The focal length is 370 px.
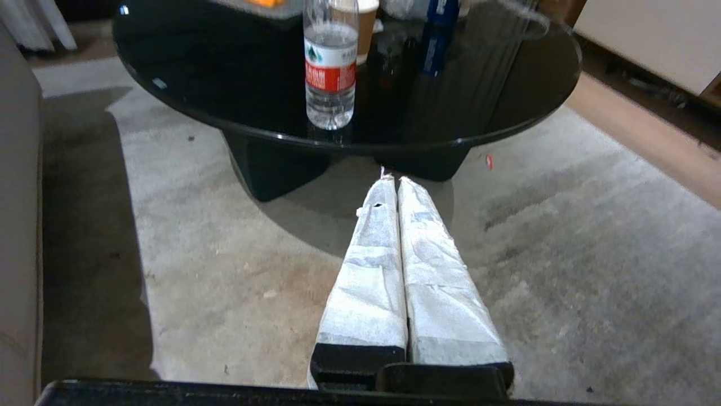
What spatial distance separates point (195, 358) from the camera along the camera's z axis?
69.6 centimetres

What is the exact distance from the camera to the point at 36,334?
1.785ft

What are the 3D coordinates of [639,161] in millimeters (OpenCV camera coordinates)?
(930, -161, 1205)

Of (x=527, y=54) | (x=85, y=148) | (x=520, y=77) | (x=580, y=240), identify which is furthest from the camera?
(x=85, y=148)

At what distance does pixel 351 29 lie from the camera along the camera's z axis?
407 millimetres

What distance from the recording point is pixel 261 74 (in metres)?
0.581

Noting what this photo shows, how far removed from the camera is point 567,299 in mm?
844

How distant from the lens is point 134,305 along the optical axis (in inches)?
29.57

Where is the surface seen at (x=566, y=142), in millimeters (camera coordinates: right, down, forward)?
(702, -227, 1235)

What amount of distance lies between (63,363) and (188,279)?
0.250 meters

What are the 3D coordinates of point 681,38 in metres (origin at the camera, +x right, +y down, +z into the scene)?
(1.153, -0.616, 1.300)

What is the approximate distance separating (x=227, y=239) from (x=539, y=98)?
719 mm

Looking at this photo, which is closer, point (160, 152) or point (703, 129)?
point (160, 152)

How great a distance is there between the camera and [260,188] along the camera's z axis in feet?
2.954

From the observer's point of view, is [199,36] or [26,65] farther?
[26,65]

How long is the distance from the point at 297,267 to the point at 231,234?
0.622 feet

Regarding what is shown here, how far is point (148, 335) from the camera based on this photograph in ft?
2.352

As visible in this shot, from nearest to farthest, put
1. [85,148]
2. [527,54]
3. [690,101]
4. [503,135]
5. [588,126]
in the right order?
[503,135] < [527,54] < [85,148] < [588,126] < [690,101]

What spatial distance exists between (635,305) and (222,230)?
3.258 feet

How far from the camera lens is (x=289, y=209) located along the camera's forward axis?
950 millimetres

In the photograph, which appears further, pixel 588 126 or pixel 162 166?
pixel 588 126

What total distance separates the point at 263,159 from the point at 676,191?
4.057ft

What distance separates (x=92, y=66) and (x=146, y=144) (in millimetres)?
523
